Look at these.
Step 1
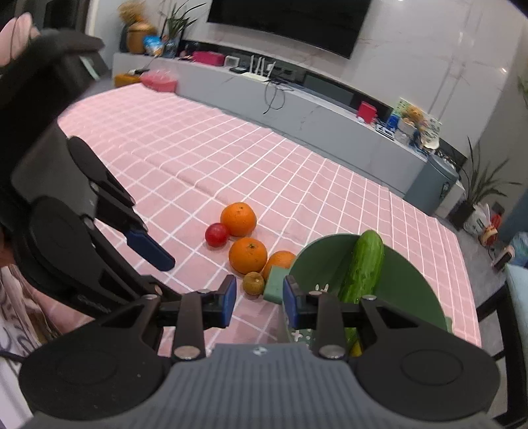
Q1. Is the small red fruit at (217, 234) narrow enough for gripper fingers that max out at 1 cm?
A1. nope

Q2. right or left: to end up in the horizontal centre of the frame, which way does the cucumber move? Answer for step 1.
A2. left

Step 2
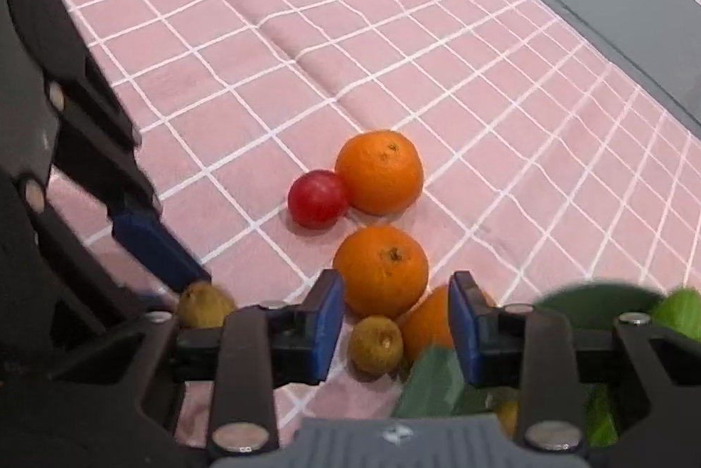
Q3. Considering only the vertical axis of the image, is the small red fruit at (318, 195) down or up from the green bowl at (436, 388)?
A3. up

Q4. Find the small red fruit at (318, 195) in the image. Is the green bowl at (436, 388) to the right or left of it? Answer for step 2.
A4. right

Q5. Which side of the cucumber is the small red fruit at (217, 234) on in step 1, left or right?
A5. left

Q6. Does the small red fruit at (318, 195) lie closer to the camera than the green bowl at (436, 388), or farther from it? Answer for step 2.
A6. farther

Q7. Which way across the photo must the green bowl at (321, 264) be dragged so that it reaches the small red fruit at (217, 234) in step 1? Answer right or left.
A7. left

